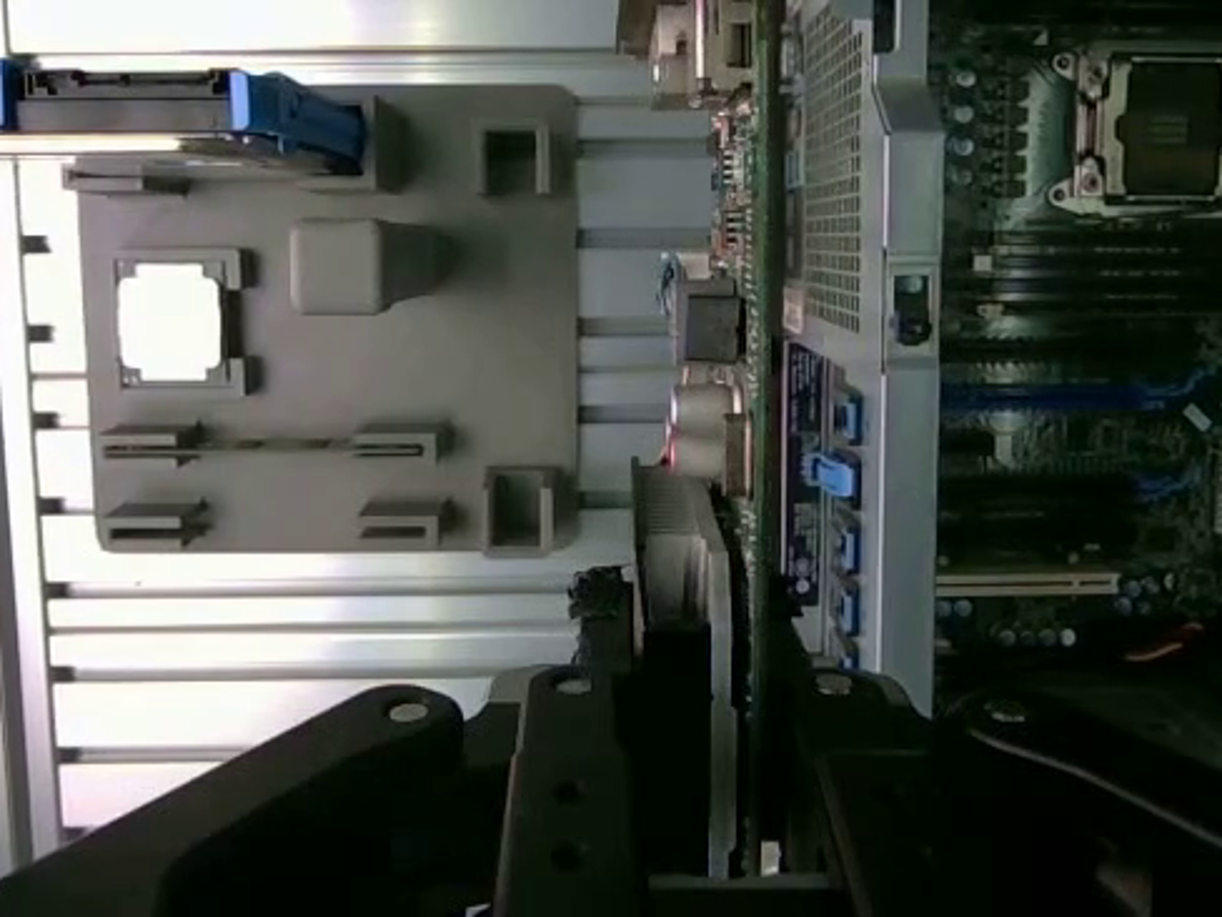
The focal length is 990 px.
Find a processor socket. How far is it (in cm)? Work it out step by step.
Location: (1168, 129)
Endpoints: (1166, 43), (1166, 216)
Span in pixels = 216 - 43 = 173 px
True span ≈ 7.4 cm
Depth = focal length × true span / span in pixels = 990 × 7.4 / 173 = 42.3 cm
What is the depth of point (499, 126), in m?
0.39
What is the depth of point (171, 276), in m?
0.42
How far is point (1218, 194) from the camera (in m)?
0.42
